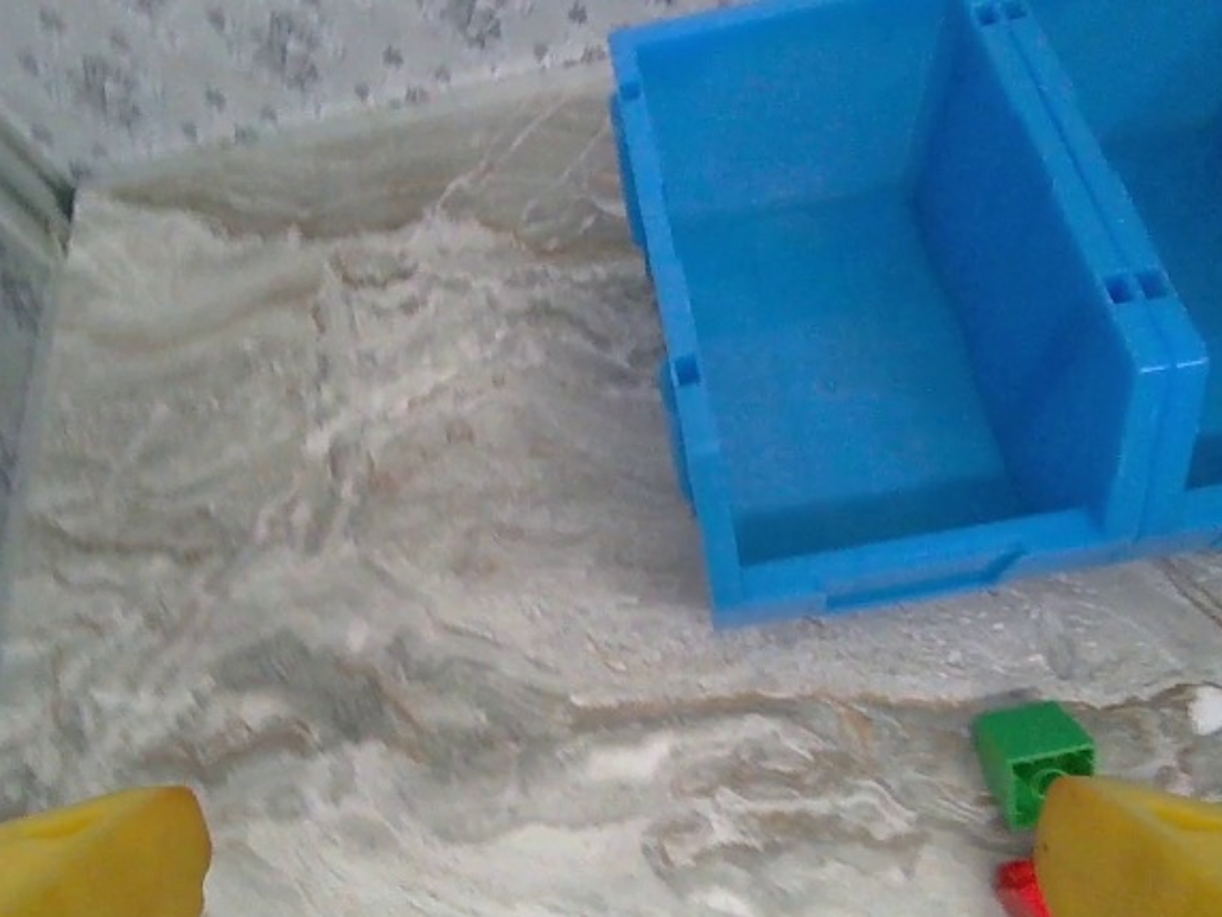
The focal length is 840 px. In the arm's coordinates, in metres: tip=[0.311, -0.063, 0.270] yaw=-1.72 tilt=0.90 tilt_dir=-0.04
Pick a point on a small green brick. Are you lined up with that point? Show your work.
Small green brick: pixel (1035, 759)
Spot straight below the gripper: (705, 893)
Offset right in the image ≈ 0.119 m
Offset up in the image ≈ 0.042 m
Image right, in the arm's axes = (cos(yaw), sin(yaw)) = (cos(-1.72), sin(-1.72)) = (-0.149, -0.989)
Image up, in the arm's axes = (-sin(yaw), cos(yaw)) = (0.989, -0.149)
Move = offset right × image right + offset up × image up = 0.119 × (-0.149, -0.989) + 0.042 × (0.989, -0.149) = (0.024, -0.124) m
Target = tip + move = (0.311, -0.063) + (0.024, -0.124) = (0.335, -0.187) m
Length of the move = √(0.024² + (-0.124)²) = 0.126 m
Lined up (within 0.02 m)? 0.126 ≥ 0.02, so no
